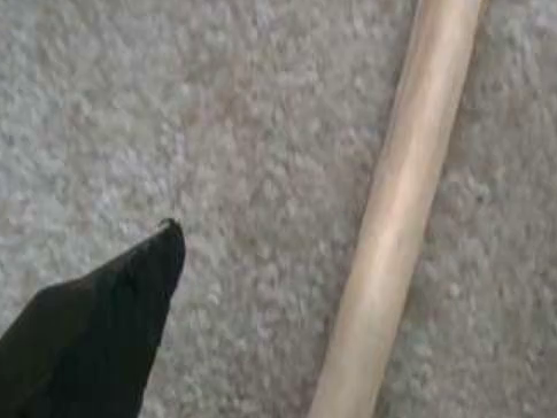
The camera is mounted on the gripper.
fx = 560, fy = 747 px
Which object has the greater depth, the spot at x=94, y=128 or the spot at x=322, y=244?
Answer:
spot at x=94, y=128
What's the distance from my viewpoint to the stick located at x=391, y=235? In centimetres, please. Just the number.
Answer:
13
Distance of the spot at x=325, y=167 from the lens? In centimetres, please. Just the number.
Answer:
15
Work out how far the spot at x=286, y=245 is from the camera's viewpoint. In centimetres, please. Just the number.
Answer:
15
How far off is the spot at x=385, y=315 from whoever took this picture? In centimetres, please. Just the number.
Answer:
12
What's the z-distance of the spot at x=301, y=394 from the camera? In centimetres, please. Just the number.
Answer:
14
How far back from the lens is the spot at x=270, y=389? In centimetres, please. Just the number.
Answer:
14
